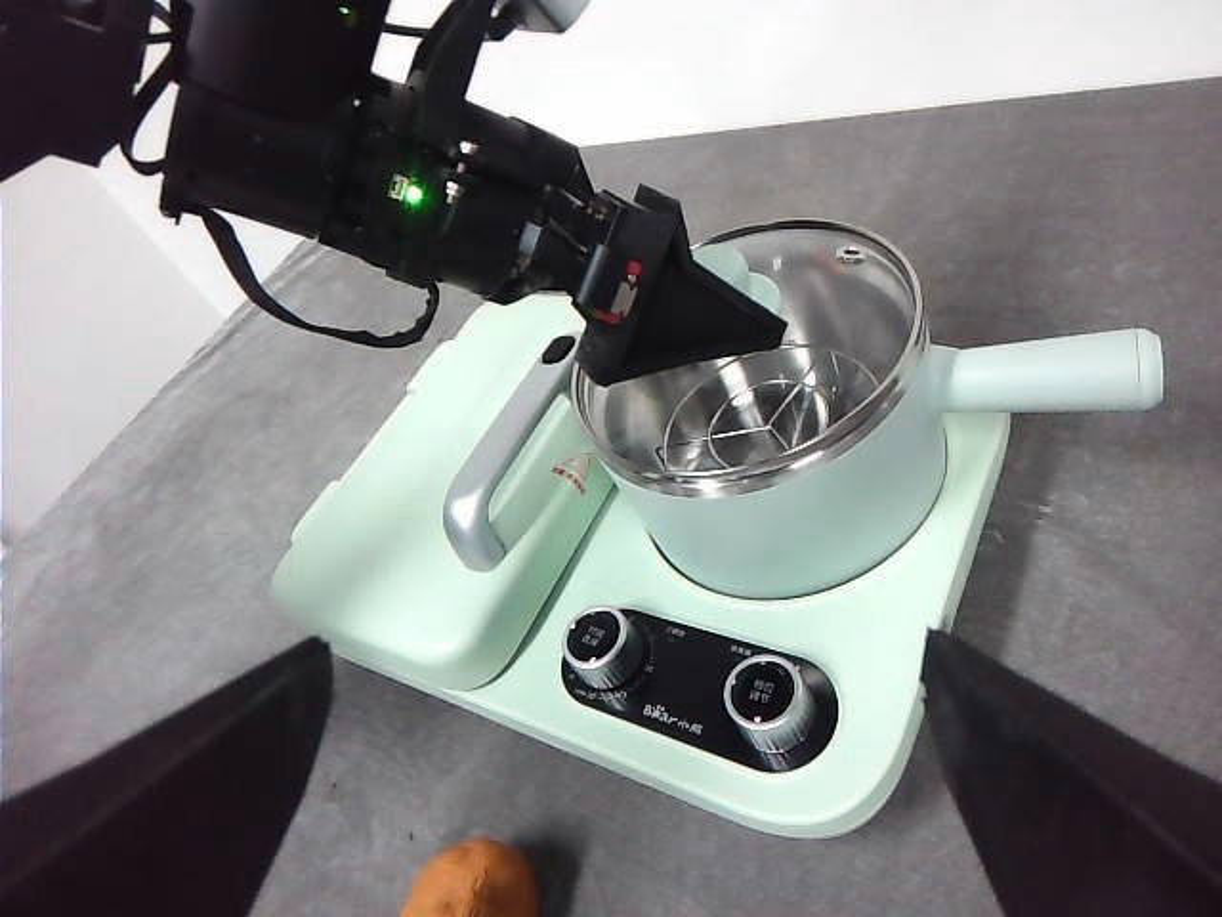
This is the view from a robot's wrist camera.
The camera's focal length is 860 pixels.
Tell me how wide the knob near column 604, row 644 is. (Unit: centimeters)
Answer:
Around 3.7 cm.
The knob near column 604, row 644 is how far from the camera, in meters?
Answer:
Around 0.387 m.
